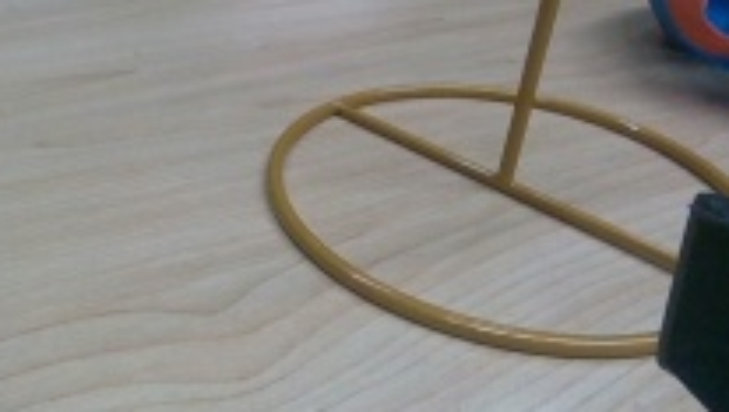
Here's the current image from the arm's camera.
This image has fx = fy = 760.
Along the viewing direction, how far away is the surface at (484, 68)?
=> ~366 mm
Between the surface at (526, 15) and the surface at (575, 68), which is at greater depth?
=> the surface at (526, 15)
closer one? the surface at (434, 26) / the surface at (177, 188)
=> the surface at (177, 188)
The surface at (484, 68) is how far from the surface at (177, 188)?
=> ~175 mm
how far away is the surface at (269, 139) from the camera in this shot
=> ~283 mm
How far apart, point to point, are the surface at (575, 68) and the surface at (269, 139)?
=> ~167 mm
